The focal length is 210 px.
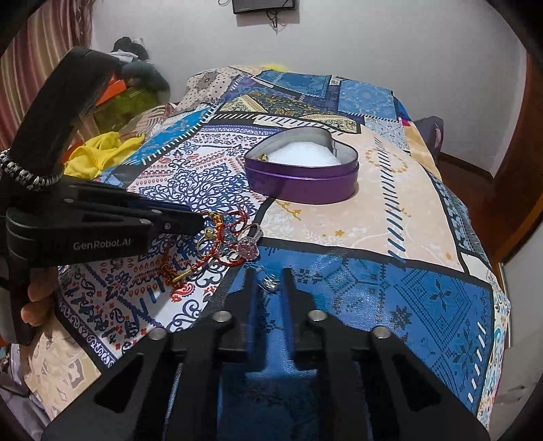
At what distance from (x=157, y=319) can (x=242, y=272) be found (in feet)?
0.21

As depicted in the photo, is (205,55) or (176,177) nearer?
(176,177)

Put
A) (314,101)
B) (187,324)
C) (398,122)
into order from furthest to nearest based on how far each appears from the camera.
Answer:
1. (314,101)
2. (398,122)
3. (187,324)

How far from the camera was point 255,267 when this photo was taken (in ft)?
0.43

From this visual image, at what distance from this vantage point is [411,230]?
128 mm

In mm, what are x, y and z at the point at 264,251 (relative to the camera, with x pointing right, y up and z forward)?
(1, -18, 139)

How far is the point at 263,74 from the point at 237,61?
0.80m

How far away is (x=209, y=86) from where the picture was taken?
537 mm

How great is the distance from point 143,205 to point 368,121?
602 millimetres

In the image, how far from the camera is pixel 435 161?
0.96 metres

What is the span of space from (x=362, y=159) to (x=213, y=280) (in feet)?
0.64

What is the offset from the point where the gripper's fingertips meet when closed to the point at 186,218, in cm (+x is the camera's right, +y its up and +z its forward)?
(-5.7, 4.1, 1.5)

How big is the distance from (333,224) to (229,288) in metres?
0.08

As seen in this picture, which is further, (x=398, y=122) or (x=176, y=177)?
(x=398, y=122)

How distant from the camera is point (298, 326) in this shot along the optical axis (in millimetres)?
74

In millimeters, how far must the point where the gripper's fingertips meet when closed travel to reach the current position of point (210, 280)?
36

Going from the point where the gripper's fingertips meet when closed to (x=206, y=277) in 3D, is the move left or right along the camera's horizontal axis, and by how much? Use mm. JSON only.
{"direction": "left", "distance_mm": 39}

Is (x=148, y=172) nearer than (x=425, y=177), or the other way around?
(x=425, y=177)

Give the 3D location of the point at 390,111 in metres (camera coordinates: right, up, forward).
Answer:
(0.392, 0.349, 0.495)

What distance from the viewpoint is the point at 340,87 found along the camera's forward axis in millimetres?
584

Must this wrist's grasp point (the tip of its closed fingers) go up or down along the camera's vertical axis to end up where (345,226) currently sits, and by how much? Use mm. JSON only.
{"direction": "up", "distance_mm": 35}

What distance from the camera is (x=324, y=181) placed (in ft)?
0.50

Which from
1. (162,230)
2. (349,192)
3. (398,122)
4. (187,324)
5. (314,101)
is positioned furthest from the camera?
(314,101)

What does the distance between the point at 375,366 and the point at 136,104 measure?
1842 millimetres

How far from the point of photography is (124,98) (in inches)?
43.05

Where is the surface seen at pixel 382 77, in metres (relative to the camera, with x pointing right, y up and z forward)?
(0.778, 0.958, 0.956)

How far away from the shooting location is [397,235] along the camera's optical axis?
127 mm
